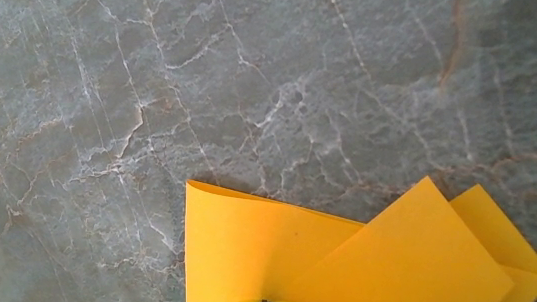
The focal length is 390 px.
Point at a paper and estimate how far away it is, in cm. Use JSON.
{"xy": [437, 275], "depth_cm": 6.8}
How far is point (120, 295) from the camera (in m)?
0.131
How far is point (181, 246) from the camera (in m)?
0.108
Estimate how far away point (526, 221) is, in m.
0.060
